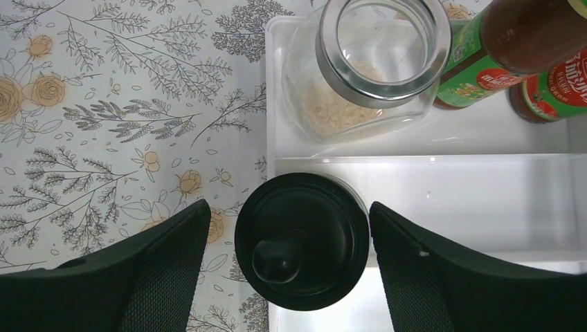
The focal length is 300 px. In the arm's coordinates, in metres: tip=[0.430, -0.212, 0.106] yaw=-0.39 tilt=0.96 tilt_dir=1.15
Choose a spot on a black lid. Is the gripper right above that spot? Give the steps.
Black lid: pixel (302, 226)
Spot straight below the gripper: (290, 206)
Error right in the image: about 0.004 m
Error up in the image: about -0.008 m
Image right, in the arm's axes = (cos(yaw), sin(yaw)) = (cos(-0.39), sin(-0.39)) = (0.925, -0.380)
Image up, in the arm's axes = (-sin(yaw), cos(yaw)) = (0.380, 0.925)
Move = error right * image right + error up * image up = 0.004 * (0.925, -0.380) + (-0.008) * (0.380, 0.925) = (0.001, -0.009) m
Goal = tip + move = (0.430, -0.212) + (0.001, -0.009) = (0.431, -0.221) m
Length of the move = sqrt(0.001^2 + (-0.009)^2) = 0.009 m
Lined up (within 0.02 m)? 0.009 < 0.02, so yes
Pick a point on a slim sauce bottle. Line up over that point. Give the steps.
Slim sauce bottle: pixel (525, 34)
Spot straight below the gripper: (290, 206)
Error right in the image: about 0.120 m
Error up in the image: about 0.089 m
Image right, in the arm's axes = (cos(yaw), sin(yaw)) = (cos(-0.39), sin(-0.39)) = (0.925, -0.380)
Image up, in the arm's axes = (-sin(yaw), cos(yaw)) = (0.380, 0.925)
Move = error right * image right + error up * image up = 0.120 * (0.925, -0.380) + 0.089 * (0.380, 0.925) = (0.145, 0.037) m
Goal = tip + move = (0.430, -0.212) + (0.145, 0.037) = (0.575, -0.175) m
Length of the move = sqrt(0.145^2 + 0.037^2) = 0.150 m
Lined up before the move (within 0.02 m)? 0.150 >= 0.02, so no
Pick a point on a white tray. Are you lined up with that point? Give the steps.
White tray: pixel (477, 172)
Spot straight below the gripper: (290, 206)
Error right in the image: about 0.164 m
Error up in the image: about 0.026 m
Image right, in the arm's axes = (cos(yaw), sin(yaw)) = (cos(-0.39), sin(-0.39)) = (0.925, -0.380)
Image up, in the arm's axes = (-sin(yaw), cos(yaw)) = (0.380, 0.925)
Move = error right * image right + error up * image up = 0.164 * (0.925, -0.380) + 0.026 * (0.380, 0.925) = (0.162, -0.038) m
Goal = tip + move = (0.430, -0.212) + (0.162, -0.038) = (0.592, -0.250) m
Length of the move = sqrt(0.162^2 + (-0.038)^2) = 0.166 m
Lined up (within 0.02 m)? 0.166 >= 0.02, so no
